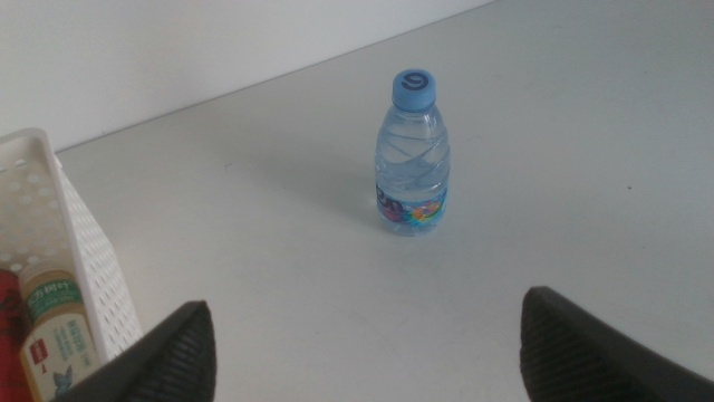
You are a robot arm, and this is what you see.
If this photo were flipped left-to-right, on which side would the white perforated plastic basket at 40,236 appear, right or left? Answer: right
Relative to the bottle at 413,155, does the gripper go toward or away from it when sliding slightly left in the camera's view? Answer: away from
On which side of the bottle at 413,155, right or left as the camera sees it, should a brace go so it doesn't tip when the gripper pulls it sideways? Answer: left
